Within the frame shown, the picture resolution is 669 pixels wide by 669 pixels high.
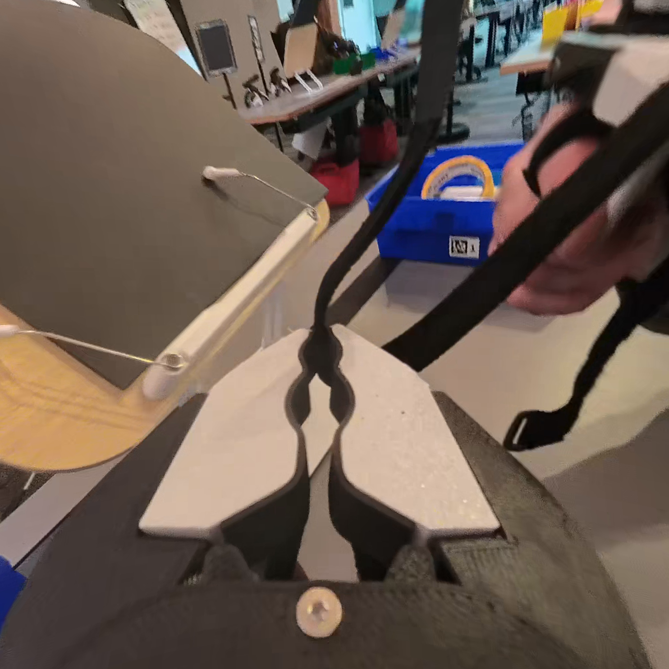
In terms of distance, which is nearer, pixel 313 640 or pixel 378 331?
pixel 313 640

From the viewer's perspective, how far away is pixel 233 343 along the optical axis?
0.50 m

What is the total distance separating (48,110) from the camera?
0.855 ft

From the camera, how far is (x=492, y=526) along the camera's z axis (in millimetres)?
62

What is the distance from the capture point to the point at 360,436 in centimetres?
8.0

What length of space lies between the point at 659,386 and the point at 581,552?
1.219 feet

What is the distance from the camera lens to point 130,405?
0.630 feet

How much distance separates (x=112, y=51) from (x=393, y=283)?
1.289 feet

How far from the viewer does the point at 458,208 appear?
486mm

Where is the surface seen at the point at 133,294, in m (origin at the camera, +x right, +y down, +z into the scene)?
(-0.123, -0.023, 0.219)

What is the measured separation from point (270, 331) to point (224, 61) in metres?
3.63

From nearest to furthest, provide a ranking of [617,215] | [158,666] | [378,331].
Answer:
[158,666] < [617,215] < [378,331]

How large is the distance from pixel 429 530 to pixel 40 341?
21.1 cm

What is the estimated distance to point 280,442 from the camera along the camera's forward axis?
0.255ft

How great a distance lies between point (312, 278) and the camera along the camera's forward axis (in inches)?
23.53

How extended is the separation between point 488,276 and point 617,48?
76 mm

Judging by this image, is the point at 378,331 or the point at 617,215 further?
the point at 378,331

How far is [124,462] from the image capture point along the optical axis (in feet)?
0.23

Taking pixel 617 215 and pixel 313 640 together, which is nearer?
pixel 313 640

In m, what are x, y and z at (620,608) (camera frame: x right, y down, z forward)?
(0.042, 0.040, 0.052)

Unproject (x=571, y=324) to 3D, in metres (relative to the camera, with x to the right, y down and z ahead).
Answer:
(0.260, -0.008, 0.411)

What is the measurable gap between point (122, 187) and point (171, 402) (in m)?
0.16

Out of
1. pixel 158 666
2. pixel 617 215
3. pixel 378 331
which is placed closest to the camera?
pixel 158 666
